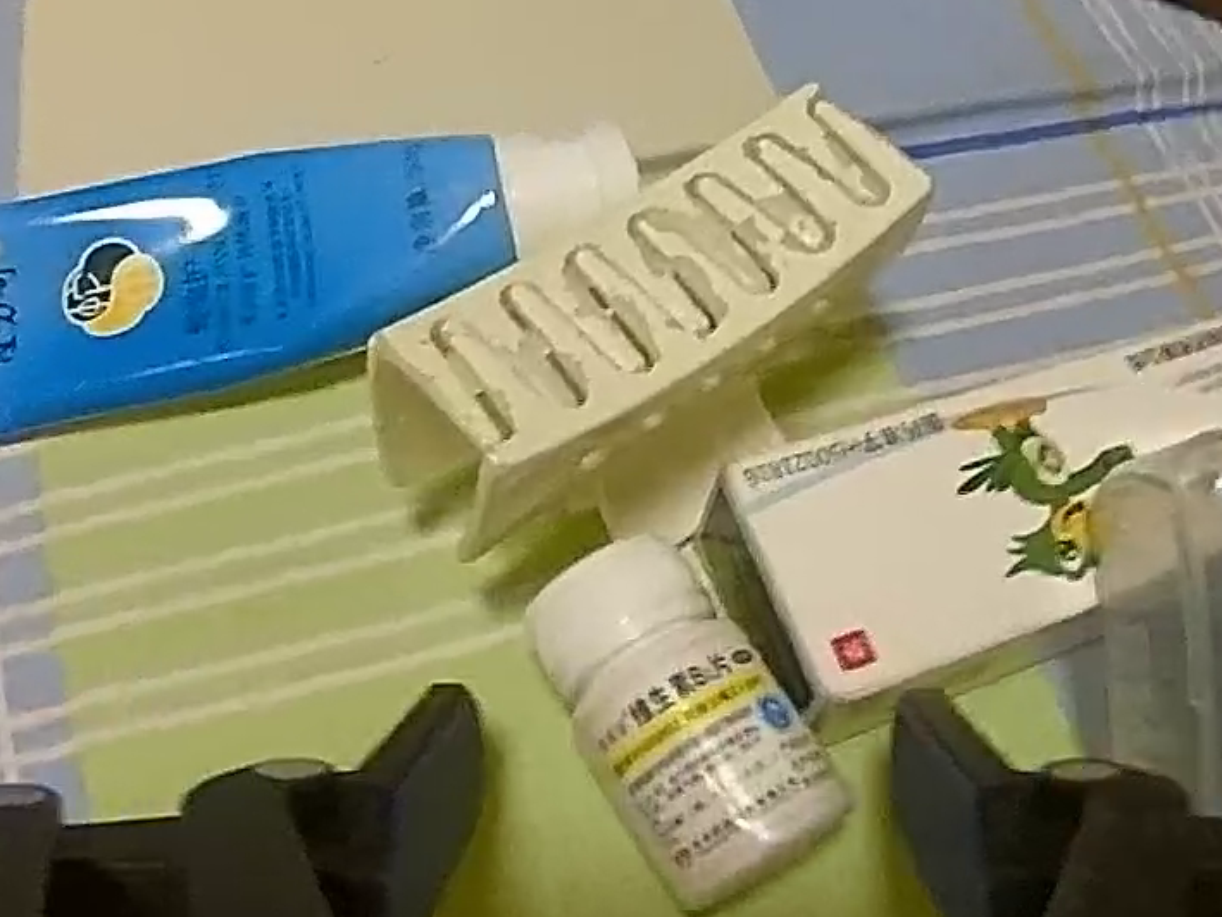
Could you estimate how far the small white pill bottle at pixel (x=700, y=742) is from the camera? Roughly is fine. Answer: About 161 mm from the camera.
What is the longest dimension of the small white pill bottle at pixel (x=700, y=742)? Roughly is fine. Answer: Roughly 49 mm at its longest.
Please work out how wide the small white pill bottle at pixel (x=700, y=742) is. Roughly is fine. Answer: roughly 27 mm
